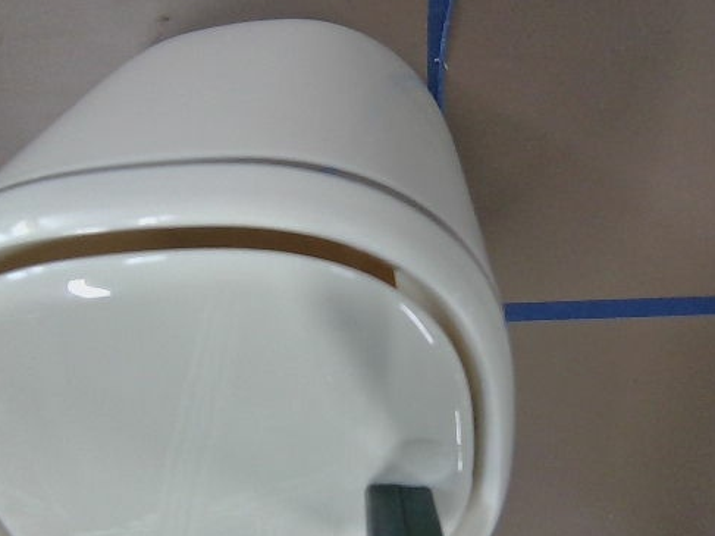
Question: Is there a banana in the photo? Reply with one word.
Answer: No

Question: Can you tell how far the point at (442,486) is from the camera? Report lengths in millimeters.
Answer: Approximately 144 millimeters

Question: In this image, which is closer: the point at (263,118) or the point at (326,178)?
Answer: The point at (326,178)

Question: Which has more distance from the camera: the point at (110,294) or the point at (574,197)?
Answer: The point at (574,197)

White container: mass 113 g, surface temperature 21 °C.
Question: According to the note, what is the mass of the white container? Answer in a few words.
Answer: 113 g

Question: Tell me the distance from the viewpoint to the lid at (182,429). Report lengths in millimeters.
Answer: Approximately 132 millimeters

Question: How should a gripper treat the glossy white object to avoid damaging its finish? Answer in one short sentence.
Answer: Grip it gently and avoid scraping its smooth surface.

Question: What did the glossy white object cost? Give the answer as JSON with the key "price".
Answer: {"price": "can't tell from the photo"}

